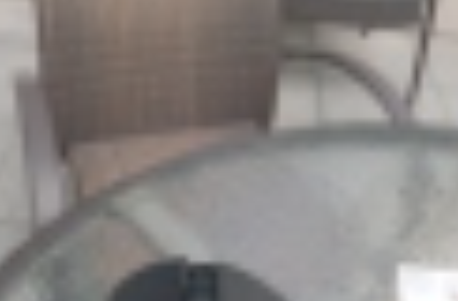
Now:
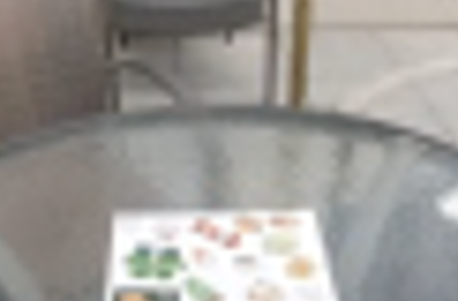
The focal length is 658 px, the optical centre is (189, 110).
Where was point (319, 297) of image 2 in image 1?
out of view
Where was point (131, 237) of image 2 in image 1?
out of view
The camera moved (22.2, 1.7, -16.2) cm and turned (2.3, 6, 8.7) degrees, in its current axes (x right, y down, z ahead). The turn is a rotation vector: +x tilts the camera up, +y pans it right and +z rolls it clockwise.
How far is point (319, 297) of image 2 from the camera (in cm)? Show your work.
Match in image 1: out of view, so can't triangulate
Depth: about 59.8 cm
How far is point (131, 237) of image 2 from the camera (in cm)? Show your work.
Match in image 1: out of view, so can't triangulate
Depth: about 68.0 cm
